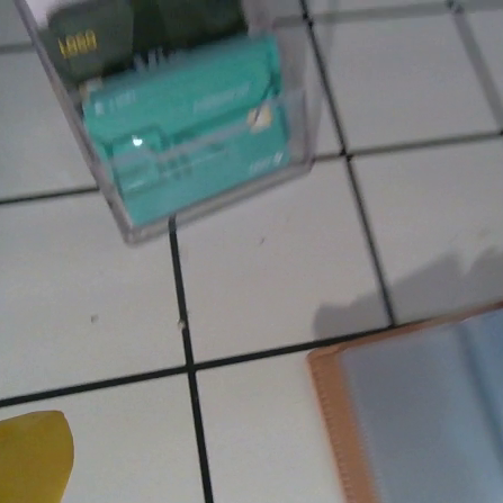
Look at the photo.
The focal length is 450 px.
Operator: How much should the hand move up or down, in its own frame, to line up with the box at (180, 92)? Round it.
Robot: Move the gripper 6 cm up.
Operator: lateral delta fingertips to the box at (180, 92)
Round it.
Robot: 5 cm left, approximately.
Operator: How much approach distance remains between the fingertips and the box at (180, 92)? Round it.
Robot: 14 cm forward.
